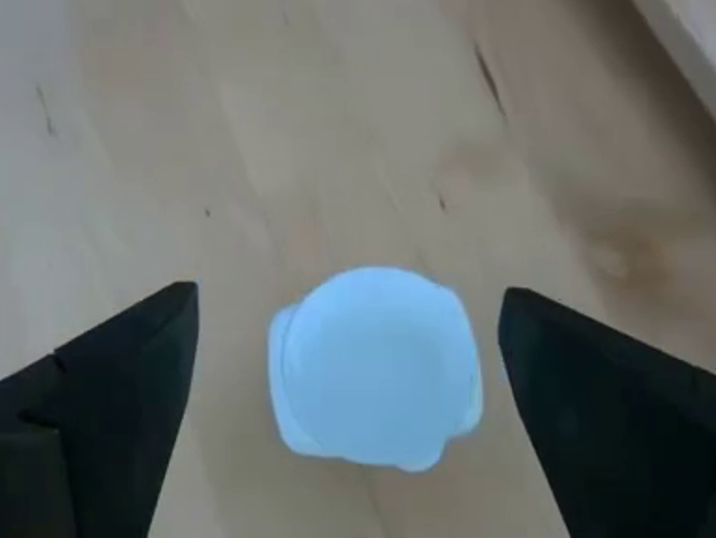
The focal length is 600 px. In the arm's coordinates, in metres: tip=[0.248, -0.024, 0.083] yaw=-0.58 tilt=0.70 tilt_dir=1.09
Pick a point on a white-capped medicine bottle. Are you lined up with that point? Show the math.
White-capped medicine bottle: pixel (373, 366)
Where the gripper would land if lowered straight down: (352, 326)
Offset right in the picture ≈ 0.004 m
Offset up in the picture ≈ -0.007 m
Picture right, in the arm's axes = (cos(yaw), sin(yaw)) = (cos(-0.58), sin(-0.58)) = (0.836, -0.548)
Picture up, in the arm's axes = (-sin(yaw), cos(yaw)) = (0.548, 0.836)
Move = offset right × picture right + offset up × picture up = 0.004 × (0.836, -0.548) + (-0.007) × (0.548, 0.836) = (0.000, -0.008) m
Target = tip + move = (0.248, -0.024) + (0.000, -0.008) = (0.248, -0.032) m
Distance to move = √(0.000² + (-0.008)²) = 0.008 m
Lined up (within 0.02 m)? 0.008 < 0.02, so yes
